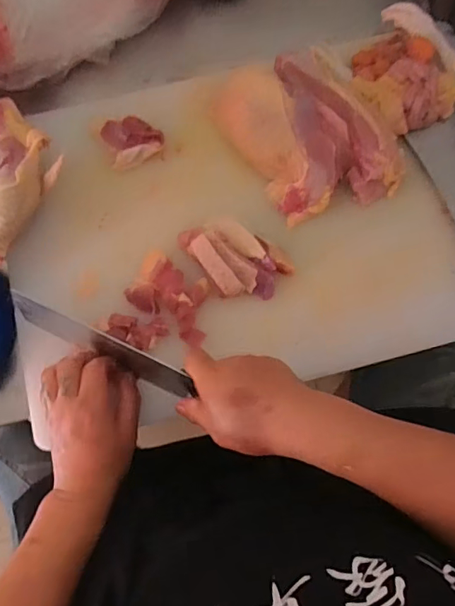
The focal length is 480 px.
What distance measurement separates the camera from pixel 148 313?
0.514 meters

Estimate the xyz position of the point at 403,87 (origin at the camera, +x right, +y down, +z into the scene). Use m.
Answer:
(0.212, -0.260, 0.573)

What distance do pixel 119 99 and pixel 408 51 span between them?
14.50 inches

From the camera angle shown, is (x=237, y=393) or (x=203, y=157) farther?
(x=203, y=157)

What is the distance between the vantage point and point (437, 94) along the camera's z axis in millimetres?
565

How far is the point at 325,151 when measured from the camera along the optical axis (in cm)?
53.3

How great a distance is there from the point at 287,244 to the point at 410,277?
15.1cm

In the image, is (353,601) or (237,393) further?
(237,393)

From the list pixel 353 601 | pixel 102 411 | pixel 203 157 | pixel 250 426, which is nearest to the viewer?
pixel 353 601

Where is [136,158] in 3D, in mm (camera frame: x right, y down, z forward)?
(-108, -171, 565)

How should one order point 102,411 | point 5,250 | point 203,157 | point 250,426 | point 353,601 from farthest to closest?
point 203,157 > point 5,250 > point 102,411 > point 250,426 > point 353,601

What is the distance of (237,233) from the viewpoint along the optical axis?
53.5 centimetres

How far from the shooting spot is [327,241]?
56.3 centimetres

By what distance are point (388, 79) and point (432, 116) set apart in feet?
0.228

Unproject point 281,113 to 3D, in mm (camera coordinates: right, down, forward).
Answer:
(60, -209, 525)

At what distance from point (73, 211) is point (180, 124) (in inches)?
6.64

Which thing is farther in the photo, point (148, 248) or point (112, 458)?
point (148, 248)

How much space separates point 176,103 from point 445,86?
32.5 cm

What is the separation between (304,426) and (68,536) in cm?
21.6

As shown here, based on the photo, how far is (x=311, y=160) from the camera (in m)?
0.525

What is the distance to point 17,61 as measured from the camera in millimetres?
564

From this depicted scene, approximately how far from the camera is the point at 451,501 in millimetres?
310

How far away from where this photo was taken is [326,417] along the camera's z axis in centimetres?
36.6
